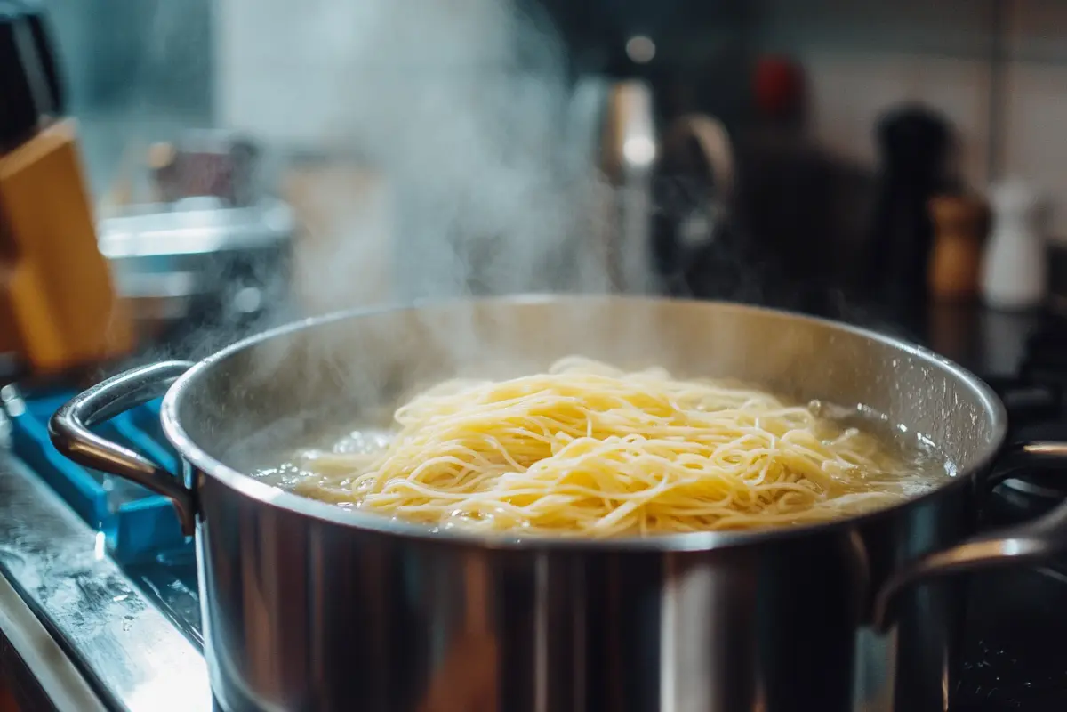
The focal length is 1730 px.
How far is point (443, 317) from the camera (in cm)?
76.1
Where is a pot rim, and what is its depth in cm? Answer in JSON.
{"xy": [557, 544], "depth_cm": 49.6}
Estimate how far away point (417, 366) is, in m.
0.780
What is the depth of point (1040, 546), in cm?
49.9
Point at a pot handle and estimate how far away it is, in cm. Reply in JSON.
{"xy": [114, 453], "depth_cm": 57.9}
